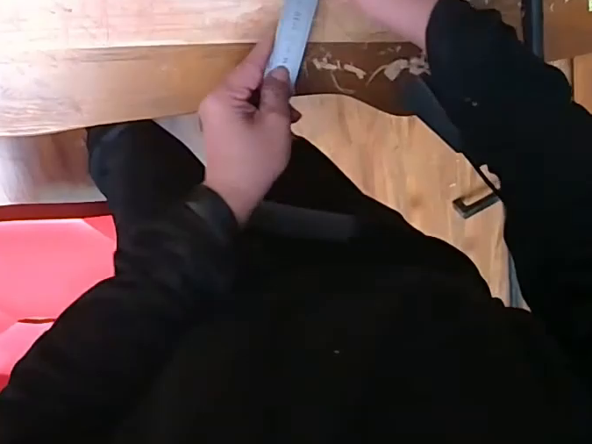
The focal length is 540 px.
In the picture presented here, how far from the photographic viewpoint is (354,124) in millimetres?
1354

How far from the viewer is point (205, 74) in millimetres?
480

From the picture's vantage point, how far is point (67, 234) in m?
0.840

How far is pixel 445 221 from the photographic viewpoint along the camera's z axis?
5.403 feet

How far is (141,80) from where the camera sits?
474mm

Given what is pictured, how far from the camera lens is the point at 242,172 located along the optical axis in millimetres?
408

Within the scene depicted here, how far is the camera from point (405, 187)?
58.97 inches
